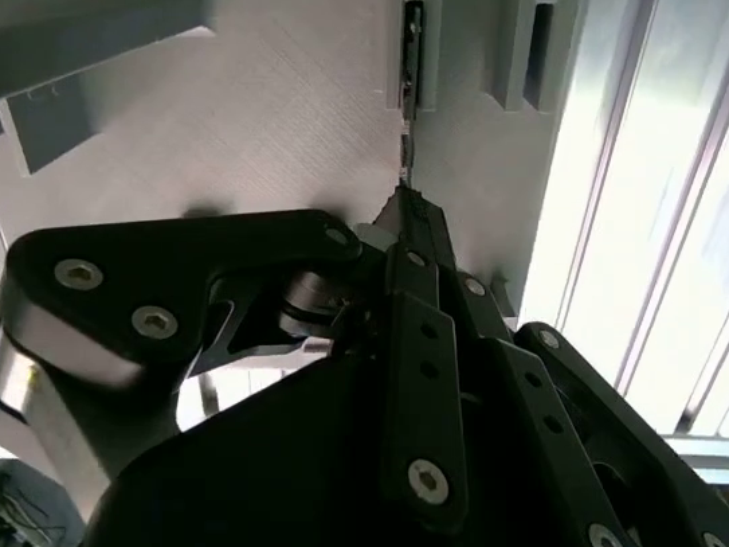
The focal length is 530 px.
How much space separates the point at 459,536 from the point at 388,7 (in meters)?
0.130

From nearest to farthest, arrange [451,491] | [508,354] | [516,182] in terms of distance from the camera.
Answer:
[451,491], [508,354], [516,182]

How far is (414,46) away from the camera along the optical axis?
14.6 cm

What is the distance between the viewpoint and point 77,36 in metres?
0.099

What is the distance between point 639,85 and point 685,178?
0.139 ft

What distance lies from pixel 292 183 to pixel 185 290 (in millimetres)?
115

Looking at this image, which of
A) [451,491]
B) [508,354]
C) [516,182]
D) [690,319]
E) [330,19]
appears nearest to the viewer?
[451,491]

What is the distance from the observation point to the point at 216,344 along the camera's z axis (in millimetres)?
101

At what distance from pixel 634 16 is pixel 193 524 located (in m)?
0.188

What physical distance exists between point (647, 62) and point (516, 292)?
97mm

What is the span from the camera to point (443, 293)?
0.421ft

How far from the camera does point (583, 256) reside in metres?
0.214

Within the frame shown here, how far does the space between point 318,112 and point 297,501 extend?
0.468 feet

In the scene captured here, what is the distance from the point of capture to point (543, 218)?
205mm

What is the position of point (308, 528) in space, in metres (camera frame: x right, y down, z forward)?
(-0.007, 0.030, 0.063)

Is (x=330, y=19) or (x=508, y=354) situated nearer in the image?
(x=508, y=354)

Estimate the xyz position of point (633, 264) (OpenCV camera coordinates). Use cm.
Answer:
(11.1, -0.4, 21.6)

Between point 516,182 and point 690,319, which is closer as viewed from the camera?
point 516,182

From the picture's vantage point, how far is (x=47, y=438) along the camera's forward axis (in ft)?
0.254

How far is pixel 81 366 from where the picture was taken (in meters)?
0.074

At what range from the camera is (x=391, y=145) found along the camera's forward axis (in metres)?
0.187

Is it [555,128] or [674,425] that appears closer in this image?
[555,128]

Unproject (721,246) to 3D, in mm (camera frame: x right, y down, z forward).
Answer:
(145, -11, 210)
